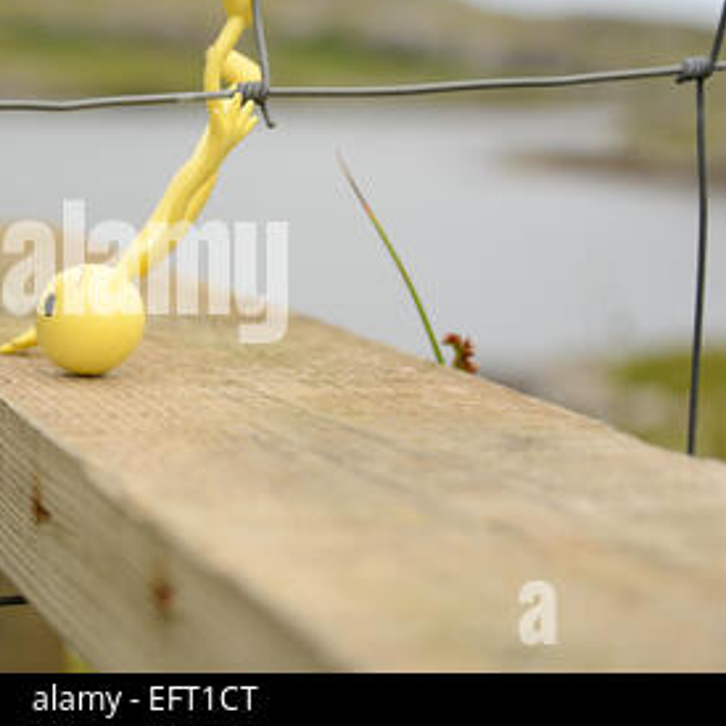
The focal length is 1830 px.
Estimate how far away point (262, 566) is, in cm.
34.5
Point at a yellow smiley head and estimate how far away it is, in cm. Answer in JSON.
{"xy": [91, 318], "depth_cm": 47.1}
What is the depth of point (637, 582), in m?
0.343
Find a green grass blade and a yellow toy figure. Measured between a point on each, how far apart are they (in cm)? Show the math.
Green grass blade: at (394, 257), depth ≈ 50.7 cm
Yellow toy figure: at (109, 291), depth ≈ 48.0 cm
Offset across the image ≈ 7.9 cm
Depth offset = 50.7 − 48.0 = 2.7 cm
Total distance = √(offset across the image² + depth offset²) = √(7.9² + 2.7²) = 8.3 cm
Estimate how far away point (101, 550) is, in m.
0.383
